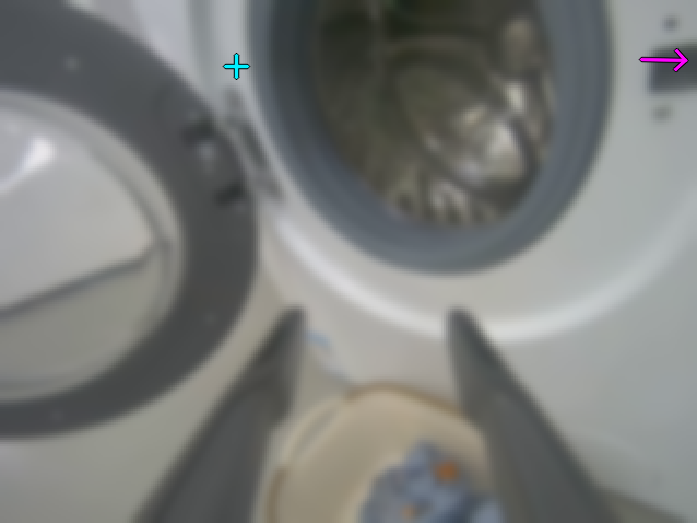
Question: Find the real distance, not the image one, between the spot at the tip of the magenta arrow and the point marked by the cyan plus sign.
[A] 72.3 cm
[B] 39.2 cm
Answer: [B]

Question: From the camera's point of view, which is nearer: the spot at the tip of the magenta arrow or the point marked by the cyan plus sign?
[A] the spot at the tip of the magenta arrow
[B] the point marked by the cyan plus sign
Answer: [A]

